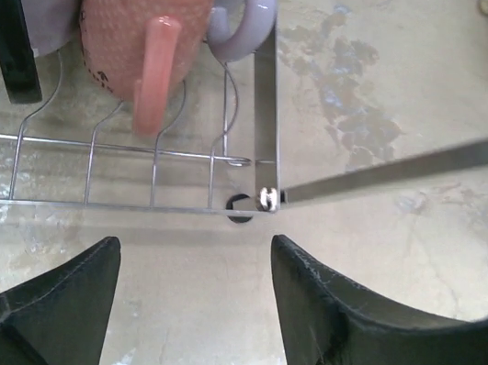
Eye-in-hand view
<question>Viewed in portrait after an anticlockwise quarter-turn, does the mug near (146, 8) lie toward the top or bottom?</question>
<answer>Bottom.</answer>
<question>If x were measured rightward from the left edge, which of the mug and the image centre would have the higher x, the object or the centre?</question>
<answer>The centre.</answer>
